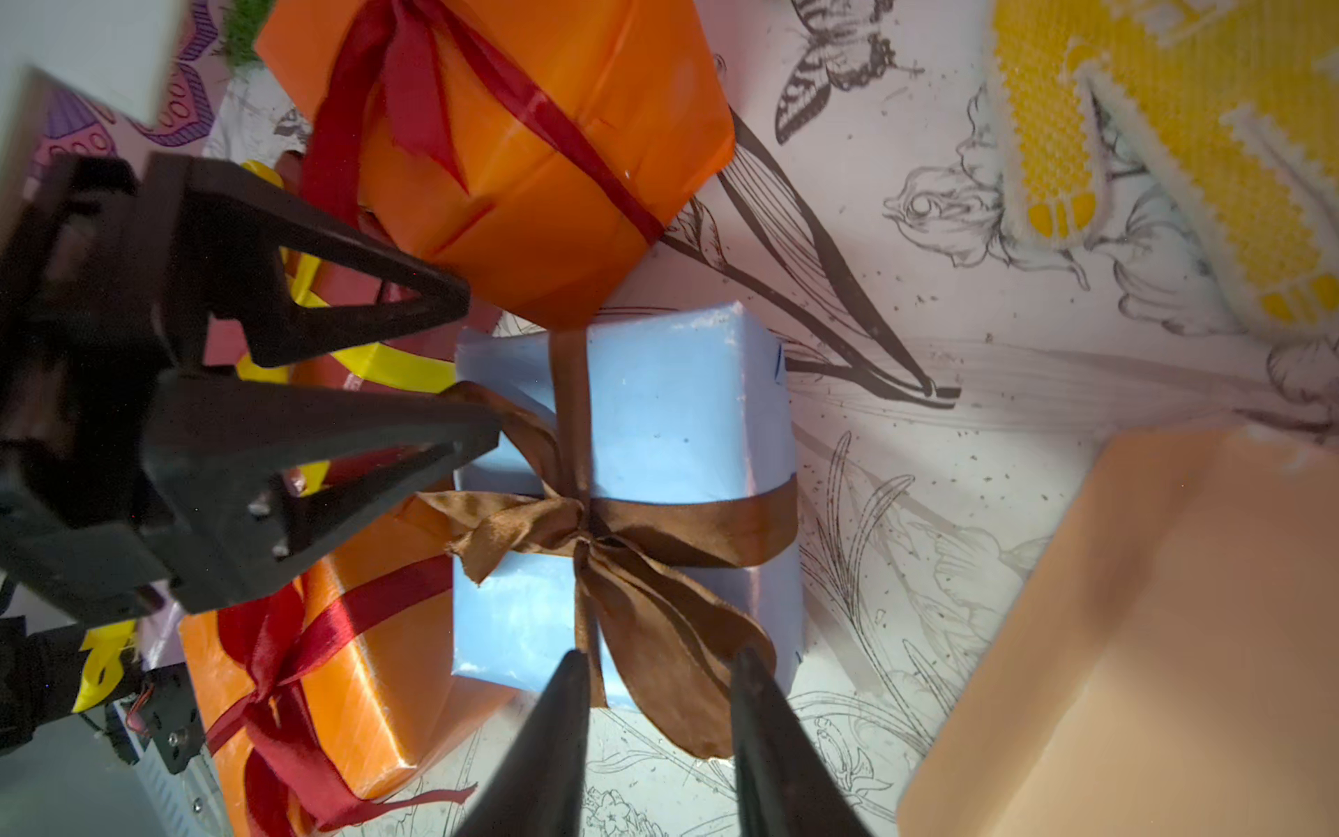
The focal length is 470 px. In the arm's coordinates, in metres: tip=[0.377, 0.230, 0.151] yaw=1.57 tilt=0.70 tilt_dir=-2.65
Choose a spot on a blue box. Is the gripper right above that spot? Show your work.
Blue box: at (690, 399)
Spot straight below the gripper: (719, 616)
Gap right in the image ≈ -0.011 m
Gap up in the image ≈ 0.063 m
Image right, in the arm's axes = (cos(yaw), sin(yaw)) = (cos(1.57), sin(1.57)) = (0.001, 1.000)
Image up, in the arm's axes = (-sin(yaw), cos(yaw)) = (-1.000, 0.001)
Move = gap right × image right + gap up × image up = -0.011 × (0.001, 1.000) + 0.063 × (-1.000, 0.001) = (-0.063, -0.011) m
Target = tip + move = (0.377, 0.230) + (-0.063, -0.011) = (0.314, 0.219) m
Distance to move = √((-0.063)² + (-0.011)²) = 0.064 m
Lined up (within 0.02 m)? 0.064 ≥ 0.02, so no
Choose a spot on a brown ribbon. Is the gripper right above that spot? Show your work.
Brown ribbon: at (671, 632)
Spot straight below the gripper: (719, 616)
Gap right in the image ≈ -0.014 m
Gap up in the image ≈ -0.004 m
Image right, in the arm's axes = (cos(yaw), sin(yaw)) = (cos(1.57), sin(1.57)) = (0.001, 1.000)
Image up, in the arm's axes = (-sin(yaw), cos(yaw)) = (-1.000, 0.001)
Move = gap right × image right + gap up × image up = -0.014 × (0.001, 1.000) + (-0.004) × (-1.000, 0.001) = (0.004, -0.014) m
Target = tip + move = (0.377, 0.230) + (0.004, -0.014) = (0.381, 0.216) m
Distance to move = √(0.004² + (-0.014)²) = 0.015 m
Lined up (within 0.02 m)? 0.015 < 0.02, so yes
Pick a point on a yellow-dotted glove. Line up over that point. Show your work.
Yellow-dotted glove: at (1211, 79)
Spot straight below the gripper: (719, 616)
Gap right in the image ≈ 0.168 m
Gap up in the image ≈ 0.176 m
Image right, in the arm's axes = (cos(yaw), sin(yaw)) = (cos(1.57), sin(1.57)) = (0.001, 1.000)
Image up, in the arm's axes = (-sin(yaw), cos(yaw)) = (-1.000, 0.001)
Move = gap right × image right + gap up × image up = 0.168 × (0.001, 1.000) + 0.176 × (-1.000, 0.001) = (-0.176, 0.168) m
Target = tip + move = (0.377, 0.230) + (-0.176, 0.168) = (0.201, 0.398) m
Distance to move = √((-0.176)² + 0.168²) = 0.243 m
Already lined up (within 0.02 m)? 0.243 ≥ 0.02, so no
